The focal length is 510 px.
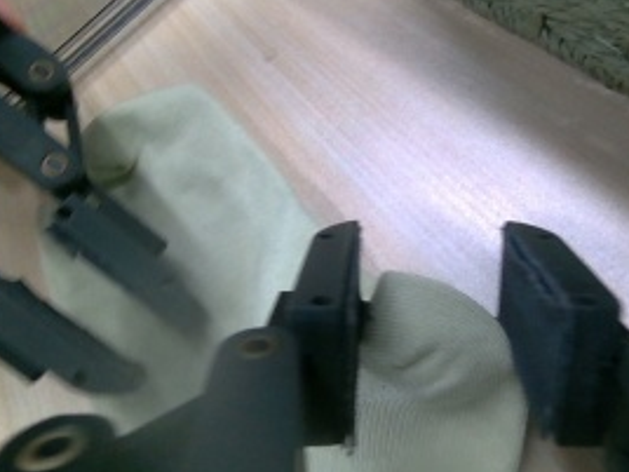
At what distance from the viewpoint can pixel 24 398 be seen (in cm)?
16.2

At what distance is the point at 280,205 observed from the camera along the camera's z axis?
0.478ft

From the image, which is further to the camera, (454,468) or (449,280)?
(449,280)

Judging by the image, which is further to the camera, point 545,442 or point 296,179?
point 296,179

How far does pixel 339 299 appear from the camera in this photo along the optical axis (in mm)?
72

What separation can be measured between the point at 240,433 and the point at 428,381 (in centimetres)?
4.4

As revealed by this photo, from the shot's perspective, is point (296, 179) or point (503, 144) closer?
point (503, 144)

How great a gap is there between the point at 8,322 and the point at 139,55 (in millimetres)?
130

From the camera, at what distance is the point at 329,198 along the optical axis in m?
0.14

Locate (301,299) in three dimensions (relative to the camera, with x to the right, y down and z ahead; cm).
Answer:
(-0.2, 0.9, 7.3)

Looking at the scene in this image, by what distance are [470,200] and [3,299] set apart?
0.10 metres

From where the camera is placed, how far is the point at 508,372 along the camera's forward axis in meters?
0.08

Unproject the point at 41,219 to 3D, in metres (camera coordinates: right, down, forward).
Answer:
(-0.095, -0.006, 0.194)

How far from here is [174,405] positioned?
0.13 meters

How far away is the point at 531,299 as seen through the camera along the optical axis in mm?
74

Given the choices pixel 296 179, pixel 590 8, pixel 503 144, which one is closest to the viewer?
pixel 590 8

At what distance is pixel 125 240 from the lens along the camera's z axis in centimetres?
12.2

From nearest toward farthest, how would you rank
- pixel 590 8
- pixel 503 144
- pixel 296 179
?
pixel 590 8 < pixel 503 144 < pixel 296 179

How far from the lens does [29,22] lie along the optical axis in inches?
10.26

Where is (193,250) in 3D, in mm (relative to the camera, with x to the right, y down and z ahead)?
(-34, 4, 154)

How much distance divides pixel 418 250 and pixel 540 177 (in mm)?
34

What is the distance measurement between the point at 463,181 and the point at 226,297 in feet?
0.23
